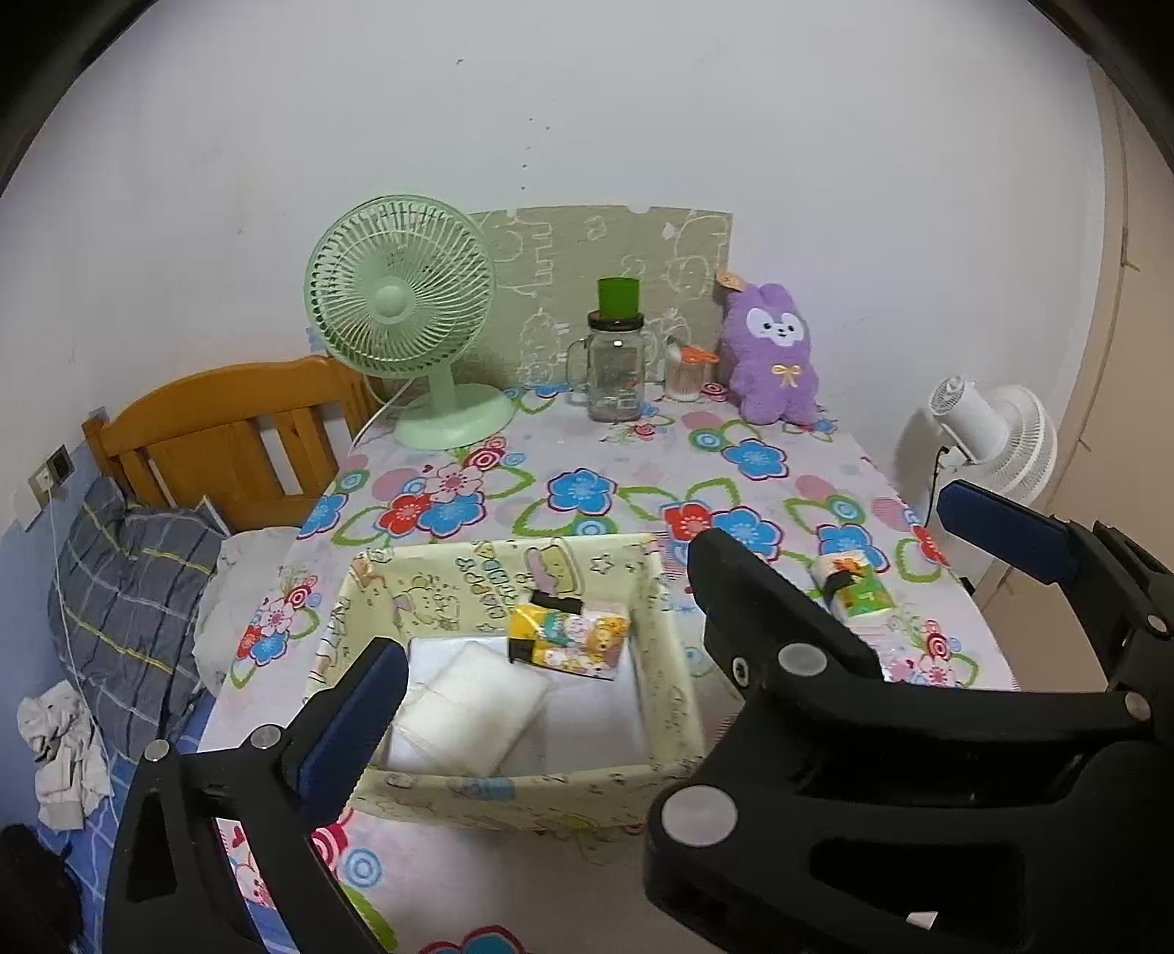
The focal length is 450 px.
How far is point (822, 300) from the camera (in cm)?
61.2
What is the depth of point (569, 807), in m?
0.177
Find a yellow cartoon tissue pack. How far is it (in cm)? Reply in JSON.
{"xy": [560, 634], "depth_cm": 26.9}
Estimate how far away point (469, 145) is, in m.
0.453
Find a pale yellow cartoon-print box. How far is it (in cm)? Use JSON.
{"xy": [401, 594], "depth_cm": 28.5}
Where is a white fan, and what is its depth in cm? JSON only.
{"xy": [976, 425], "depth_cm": 55.4}
